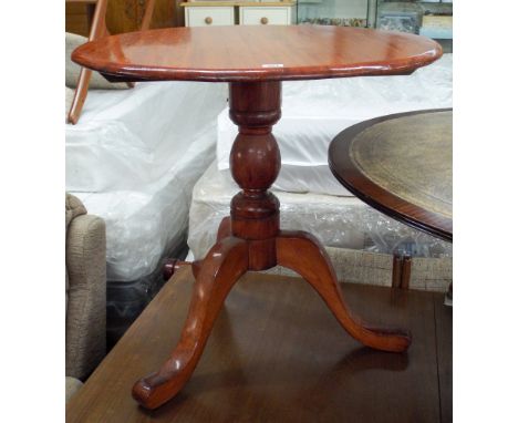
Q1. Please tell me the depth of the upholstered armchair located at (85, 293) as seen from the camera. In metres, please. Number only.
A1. 2.474

